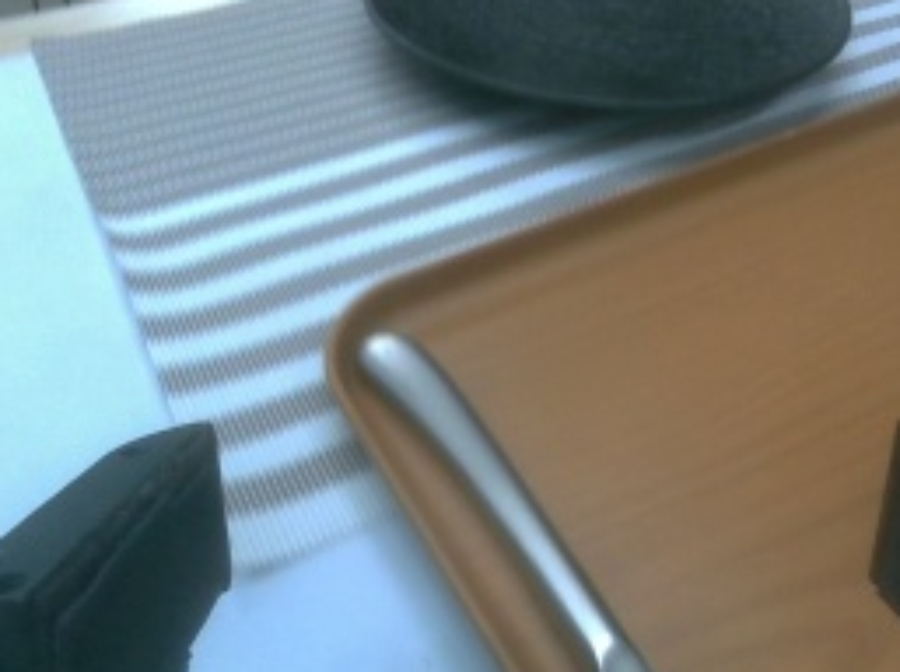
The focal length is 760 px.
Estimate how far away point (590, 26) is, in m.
0.329
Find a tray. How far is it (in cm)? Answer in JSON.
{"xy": [859, 379], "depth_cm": 21.1}
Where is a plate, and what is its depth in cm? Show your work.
Location: (611, 36)
Opposite edges: (411, 50), (838, 50)
Apparent span = 838 − 411 = 427 px
Actual span ≈ 16.8 cm
Distance from the camera = focal length × actual span ÷ apparent span = 760 × 16.8 ÷ 427 = 29.9 cm
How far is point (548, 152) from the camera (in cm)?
28.6
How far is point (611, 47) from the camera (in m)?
0.317
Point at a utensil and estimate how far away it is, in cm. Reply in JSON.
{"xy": [506, 516], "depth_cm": 17.9}
